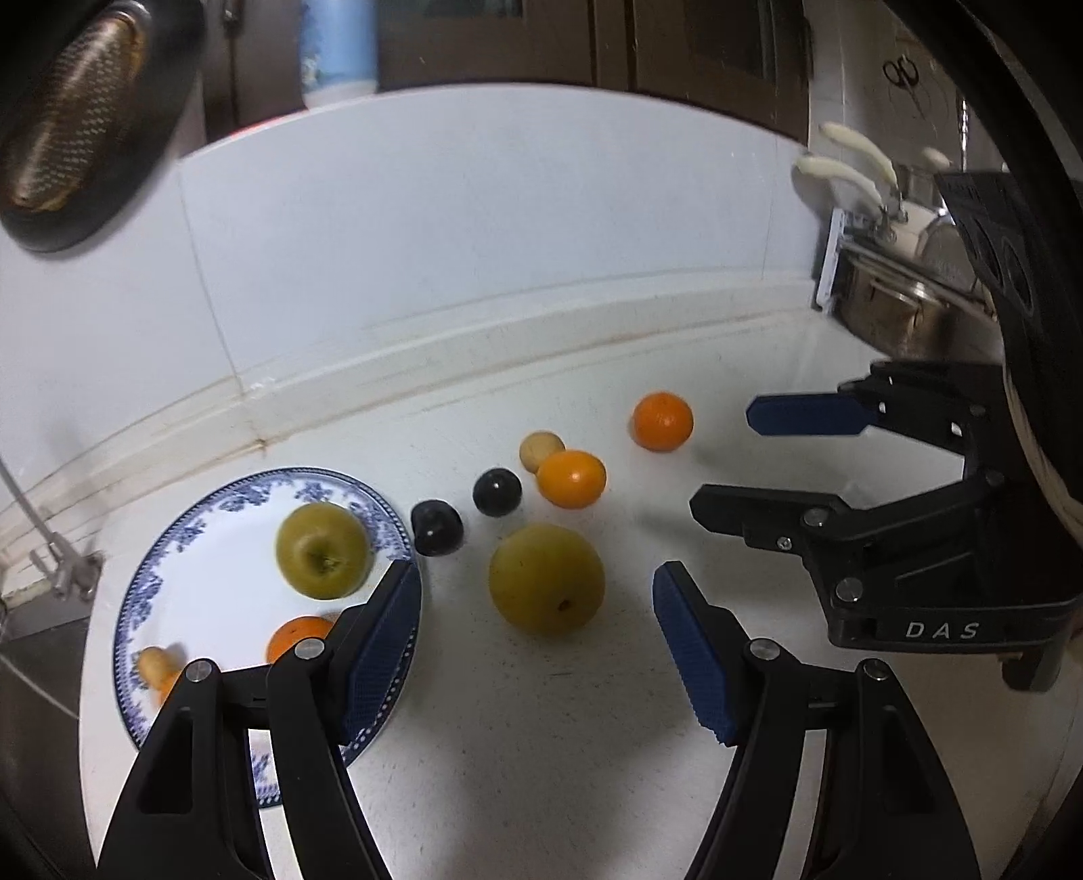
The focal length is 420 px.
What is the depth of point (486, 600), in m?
0.20
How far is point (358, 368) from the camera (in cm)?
30.5
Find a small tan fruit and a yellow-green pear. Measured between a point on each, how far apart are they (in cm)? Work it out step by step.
Small tan fruit: pixel (541, 451), depth ≈ 24.5 cm
Yellow-green pear: pixel (547, 576), depth ≈ 15.8 cm
Offset across the image ≈ 5.1 cm
Depth offset = 24.5 − 15.8 = 8.7 cm
Straight-line distance = √(offset across the image² + depth offset²) = √(5.1² + 8.7²) = 10.1 cm
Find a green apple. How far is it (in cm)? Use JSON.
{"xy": [323, 550], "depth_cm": 17.2}
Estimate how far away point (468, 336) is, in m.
0.33
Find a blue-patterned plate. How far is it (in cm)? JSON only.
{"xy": [204, 515], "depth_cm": 22.2}
